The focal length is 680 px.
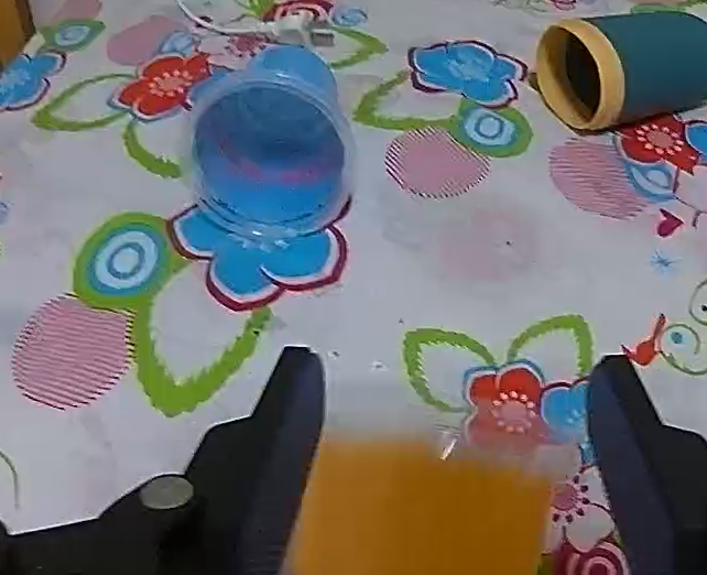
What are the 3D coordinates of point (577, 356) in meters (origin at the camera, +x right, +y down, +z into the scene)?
(0.088, 0.029, 0.257)

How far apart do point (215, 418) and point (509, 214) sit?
164 mm

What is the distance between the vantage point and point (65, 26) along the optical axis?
18.04 inches

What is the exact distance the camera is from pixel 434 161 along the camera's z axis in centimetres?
34.0

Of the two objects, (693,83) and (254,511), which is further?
(693,83)

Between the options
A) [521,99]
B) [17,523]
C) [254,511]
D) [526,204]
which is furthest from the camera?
[521,99]

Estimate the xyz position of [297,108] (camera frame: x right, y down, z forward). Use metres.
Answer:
(-0.028, -0.086, 0.320)

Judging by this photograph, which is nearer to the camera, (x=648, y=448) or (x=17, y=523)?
(x=648, y=448)

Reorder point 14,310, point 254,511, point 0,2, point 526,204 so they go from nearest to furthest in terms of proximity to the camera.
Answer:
point 254,511 < point 14,310 < point 526,204 < point 0,2

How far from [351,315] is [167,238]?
97mm

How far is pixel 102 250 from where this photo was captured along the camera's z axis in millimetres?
303

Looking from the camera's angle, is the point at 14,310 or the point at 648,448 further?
the point at 14,310

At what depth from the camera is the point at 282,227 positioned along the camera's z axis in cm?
30.8

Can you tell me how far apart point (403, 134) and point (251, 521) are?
296mm

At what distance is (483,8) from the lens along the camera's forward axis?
0.457 metres

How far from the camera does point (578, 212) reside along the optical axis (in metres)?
0.311

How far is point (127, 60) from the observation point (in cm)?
41.9

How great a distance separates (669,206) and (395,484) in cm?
23.4

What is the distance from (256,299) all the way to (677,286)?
0.603ft

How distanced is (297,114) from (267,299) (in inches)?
3.89

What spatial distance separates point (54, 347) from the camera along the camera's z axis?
0.874ft

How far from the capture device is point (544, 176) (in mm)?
329

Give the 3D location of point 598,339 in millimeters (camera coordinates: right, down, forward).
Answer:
(98, 23, 262)
